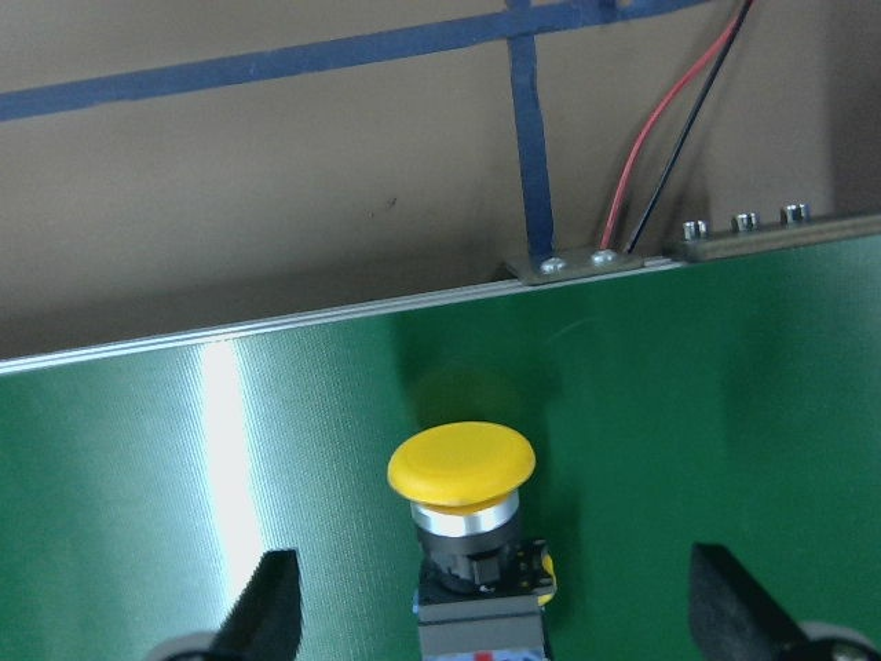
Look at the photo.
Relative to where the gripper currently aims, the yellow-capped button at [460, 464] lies 0.7 cm left and 2.1 cm up.
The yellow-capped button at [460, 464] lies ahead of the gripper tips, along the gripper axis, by 1.0 cm.
